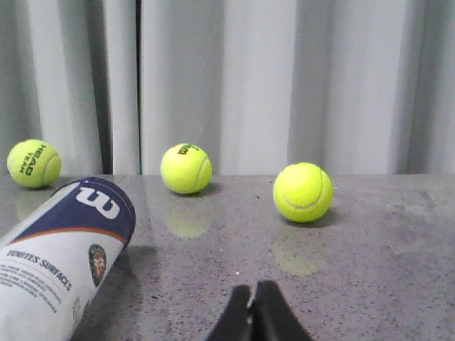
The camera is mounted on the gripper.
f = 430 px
<question>If the tennis ball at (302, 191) were pushed to the right in the image, would it end up nearer the photo's centre?
[a] no [b] yes</question>
<answer>a</answer>
<question>To shove the tennis ball toward the middle of the image, which side of it do you press on, left or right?
[a] right [b] left</question>
<answer>a</answer>
